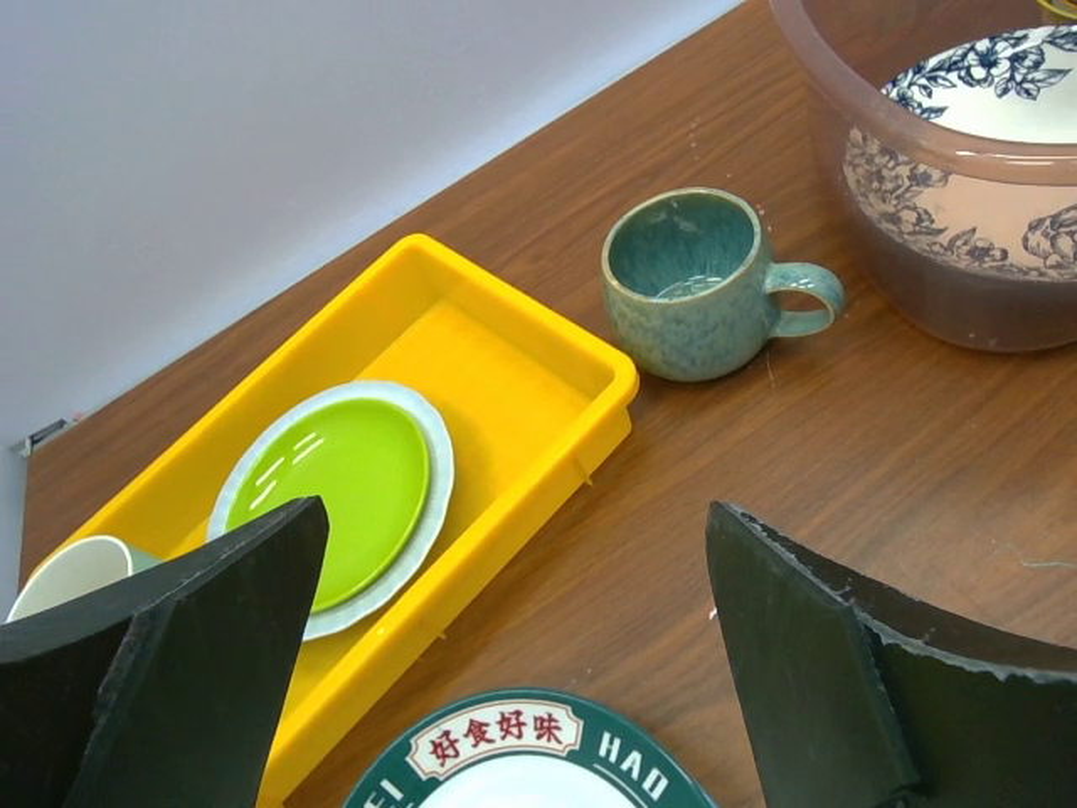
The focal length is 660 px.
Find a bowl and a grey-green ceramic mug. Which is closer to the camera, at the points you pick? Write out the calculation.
Bowl: at (963, 217), depth ~ 29.0 cm
Grey-green ceramic mug: at (694, 276), depth ~ 44.8 cm
Depths: 29.0 < 44.8
Closer: bowl
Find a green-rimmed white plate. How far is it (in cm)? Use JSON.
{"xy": [529, 748], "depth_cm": 30.8}
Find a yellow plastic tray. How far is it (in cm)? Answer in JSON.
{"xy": [532, 394], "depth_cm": 45.9}
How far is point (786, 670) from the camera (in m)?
0.10
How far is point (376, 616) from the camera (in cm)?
38.6
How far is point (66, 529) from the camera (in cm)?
54.7
